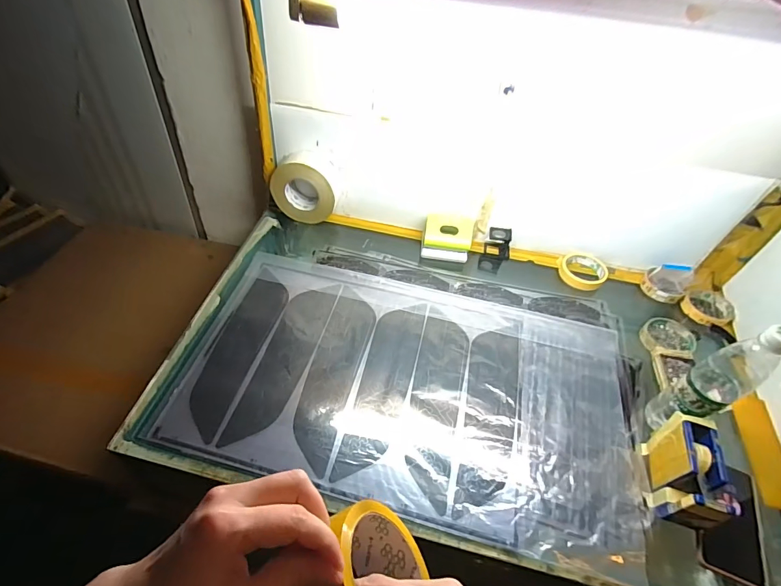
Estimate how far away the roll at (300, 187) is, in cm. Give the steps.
Edge pixels: (305, 150), (305, 223)
True span ≈ 16.4 cm
Span in the image = 223 - 150 = 73 px
Focal length ≈ 410 px
Depth = focal length × true span / span in the image = 410 × 16.4 / 73 = 92.1 cm
